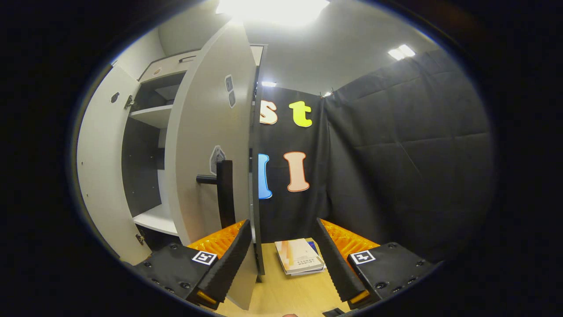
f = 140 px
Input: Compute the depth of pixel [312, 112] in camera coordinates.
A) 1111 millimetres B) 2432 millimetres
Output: A)
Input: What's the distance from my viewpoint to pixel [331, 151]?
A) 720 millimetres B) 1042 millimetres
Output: B)
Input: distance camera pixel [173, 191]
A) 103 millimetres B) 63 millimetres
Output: A)
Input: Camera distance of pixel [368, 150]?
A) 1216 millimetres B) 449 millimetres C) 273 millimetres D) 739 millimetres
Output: D)
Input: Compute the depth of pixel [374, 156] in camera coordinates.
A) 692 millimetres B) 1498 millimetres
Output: A)
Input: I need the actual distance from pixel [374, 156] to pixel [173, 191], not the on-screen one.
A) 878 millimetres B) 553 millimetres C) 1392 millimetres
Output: A)
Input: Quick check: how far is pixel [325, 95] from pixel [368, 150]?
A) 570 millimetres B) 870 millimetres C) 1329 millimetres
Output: B)
